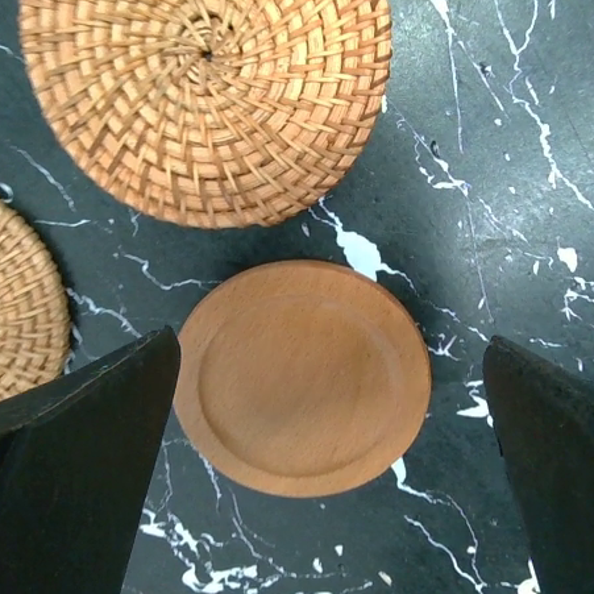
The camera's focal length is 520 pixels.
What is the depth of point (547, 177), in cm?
16.4
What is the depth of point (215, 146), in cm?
15.7
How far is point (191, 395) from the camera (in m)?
0.179
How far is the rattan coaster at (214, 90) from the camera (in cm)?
15.5
